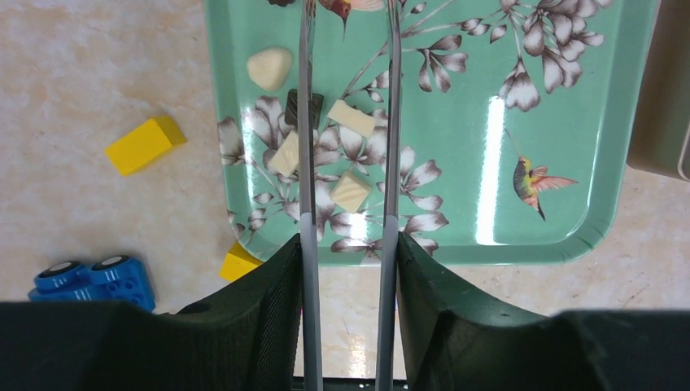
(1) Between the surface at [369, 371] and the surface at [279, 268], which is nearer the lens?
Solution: surface at [279, 268]
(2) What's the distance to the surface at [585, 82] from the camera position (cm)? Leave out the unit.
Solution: 26.3
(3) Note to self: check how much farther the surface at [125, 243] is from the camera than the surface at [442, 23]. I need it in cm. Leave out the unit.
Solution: 5.8
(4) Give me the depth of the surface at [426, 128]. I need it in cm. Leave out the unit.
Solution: 27.5
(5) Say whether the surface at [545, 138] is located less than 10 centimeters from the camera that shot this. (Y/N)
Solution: N
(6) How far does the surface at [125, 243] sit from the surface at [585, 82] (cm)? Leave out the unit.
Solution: 40.3
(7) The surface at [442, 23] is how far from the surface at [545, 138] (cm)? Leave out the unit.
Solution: 12.0
